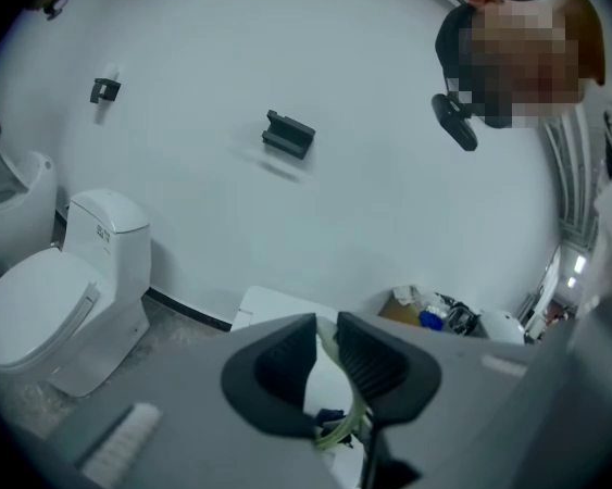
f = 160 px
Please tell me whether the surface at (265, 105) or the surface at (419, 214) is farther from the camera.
The surface at (419, 214), it's more distant.
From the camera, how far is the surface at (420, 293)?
About 30 in from the camera.
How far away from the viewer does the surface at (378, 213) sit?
The depth is 26 in.
